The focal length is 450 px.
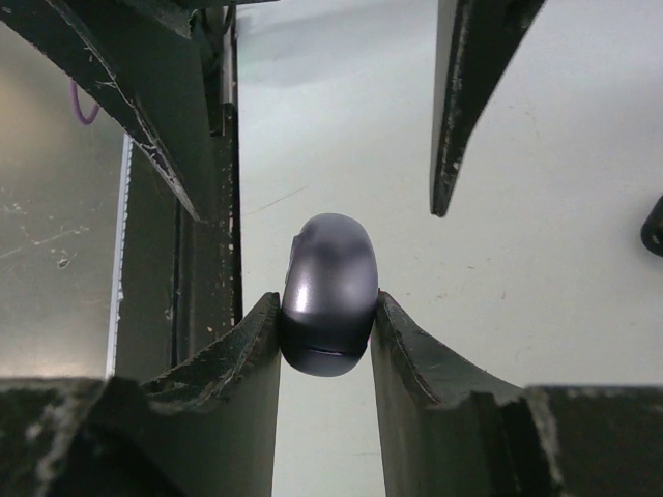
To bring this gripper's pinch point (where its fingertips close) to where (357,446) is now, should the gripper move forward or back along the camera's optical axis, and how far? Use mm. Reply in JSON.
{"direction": "forward", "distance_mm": 227}

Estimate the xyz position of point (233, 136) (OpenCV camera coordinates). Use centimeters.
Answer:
(-10.9, -12.5, 49.5)

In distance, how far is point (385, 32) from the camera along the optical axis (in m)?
0.511

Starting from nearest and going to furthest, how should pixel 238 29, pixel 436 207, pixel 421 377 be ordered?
pixel 421 377
pixel 436 207
pixel 238 29

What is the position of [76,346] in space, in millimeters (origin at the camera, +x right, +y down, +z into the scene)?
(-253, 97, 437)

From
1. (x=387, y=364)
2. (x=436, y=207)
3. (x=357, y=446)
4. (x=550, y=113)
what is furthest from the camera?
(x=550, y=113)

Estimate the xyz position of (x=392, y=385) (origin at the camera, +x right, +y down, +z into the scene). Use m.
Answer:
(0.014, 0.032, 0.104)

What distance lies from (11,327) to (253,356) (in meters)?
0.483

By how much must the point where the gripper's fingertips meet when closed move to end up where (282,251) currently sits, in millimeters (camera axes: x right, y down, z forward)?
(-48, -15, 293)

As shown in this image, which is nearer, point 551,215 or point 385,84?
point 551,215

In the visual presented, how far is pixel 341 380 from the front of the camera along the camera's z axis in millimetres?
396

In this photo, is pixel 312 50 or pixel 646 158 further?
pixel 312 50

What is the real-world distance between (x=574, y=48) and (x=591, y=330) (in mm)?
300

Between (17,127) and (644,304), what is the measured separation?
2.303 feet

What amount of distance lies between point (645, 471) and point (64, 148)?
607mm

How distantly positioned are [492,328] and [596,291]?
0.317 ft

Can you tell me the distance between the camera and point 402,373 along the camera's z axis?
9.0cm

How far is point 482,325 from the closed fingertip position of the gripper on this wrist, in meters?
0.284

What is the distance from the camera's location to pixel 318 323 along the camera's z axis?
121 millimetres

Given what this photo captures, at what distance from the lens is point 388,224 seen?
43.6 cm

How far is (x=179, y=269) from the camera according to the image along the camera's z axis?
1.466 feet

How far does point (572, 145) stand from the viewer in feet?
1.430

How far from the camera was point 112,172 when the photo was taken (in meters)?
0.498

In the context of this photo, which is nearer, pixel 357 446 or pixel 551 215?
pixel 357 446

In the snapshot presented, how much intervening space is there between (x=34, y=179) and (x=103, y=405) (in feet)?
1.903

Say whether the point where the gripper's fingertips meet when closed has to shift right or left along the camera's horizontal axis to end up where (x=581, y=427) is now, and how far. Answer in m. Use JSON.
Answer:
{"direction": "right", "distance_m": 0.020}

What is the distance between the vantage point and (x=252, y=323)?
0.113 metres
